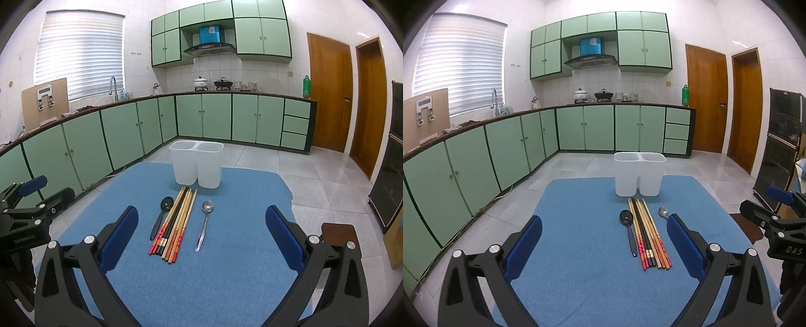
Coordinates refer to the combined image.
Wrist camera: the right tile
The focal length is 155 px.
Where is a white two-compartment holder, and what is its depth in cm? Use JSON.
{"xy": [640, 173], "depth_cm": 44.1}
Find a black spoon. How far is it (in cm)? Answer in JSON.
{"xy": [627, 226], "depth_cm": 36.0}
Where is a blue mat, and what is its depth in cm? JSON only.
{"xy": [574, 264], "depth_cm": 26.5}
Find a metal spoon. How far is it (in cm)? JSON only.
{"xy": [664, 212], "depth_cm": 37.7}
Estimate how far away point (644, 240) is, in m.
0.298
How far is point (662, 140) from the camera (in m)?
2.092
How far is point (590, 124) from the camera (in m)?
2.217
